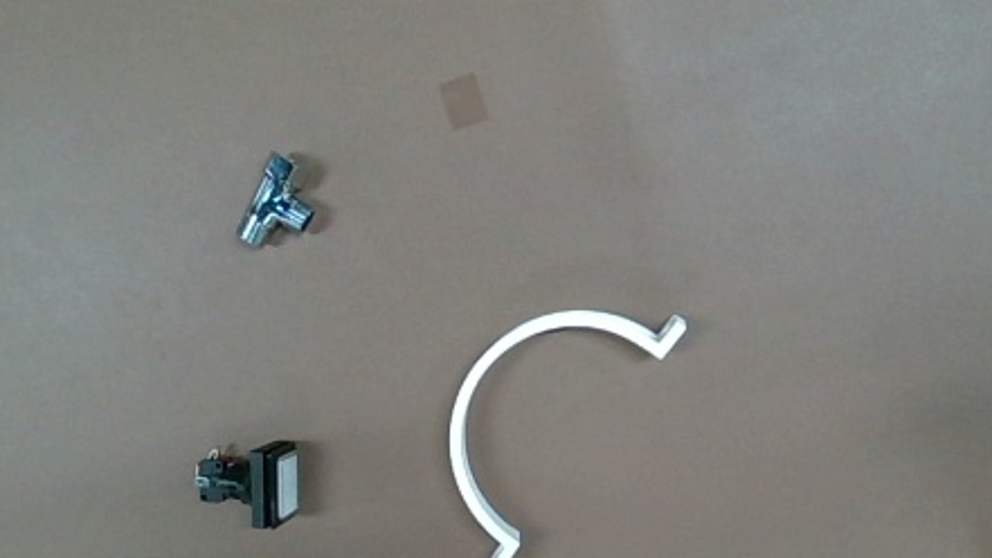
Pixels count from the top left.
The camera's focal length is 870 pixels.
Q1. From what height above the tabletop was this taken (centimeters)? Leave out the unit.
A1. 55.4

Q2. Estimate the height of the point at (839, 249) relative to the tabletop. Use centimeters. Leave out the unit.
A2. 0.0

